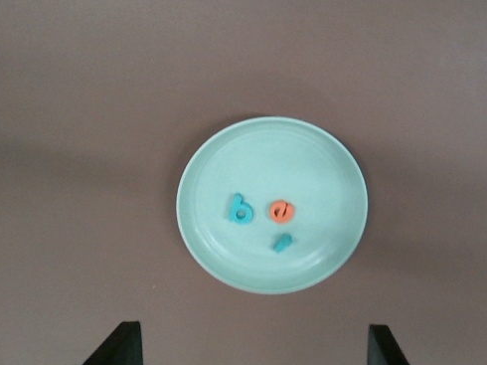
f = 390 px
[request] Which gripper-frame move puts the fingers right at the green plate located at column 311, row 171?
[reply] The green plate located at column 311, row 171 is 0.042 meters to the right, 0.053 meters up and 0.248 meters forward.
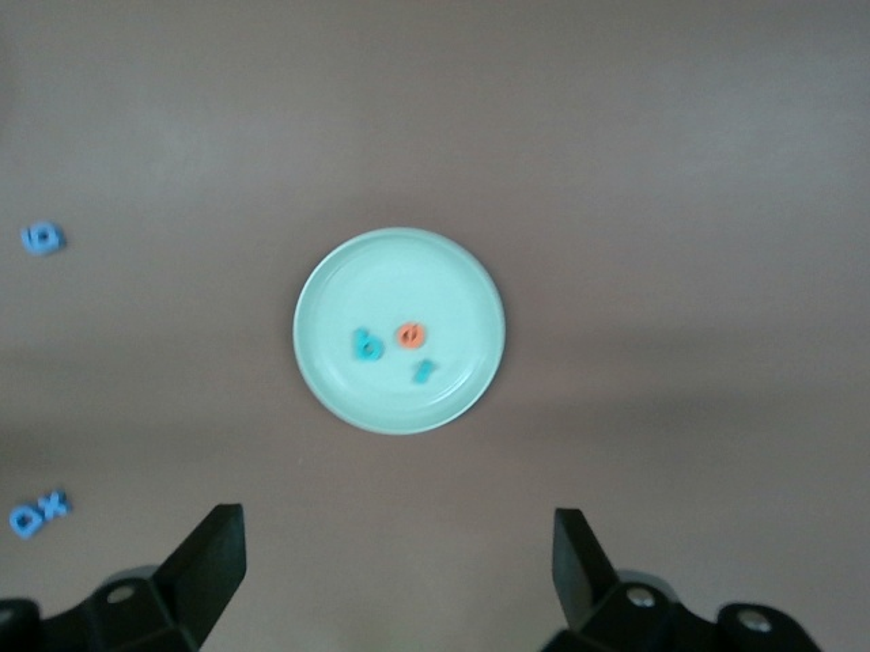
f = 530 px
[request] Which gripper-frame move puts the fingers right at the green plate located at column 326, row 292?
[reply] The green plate located at column 326, row 292 is 0.092 meters to the left, 0.054 meters up and 0.348 meters forward.
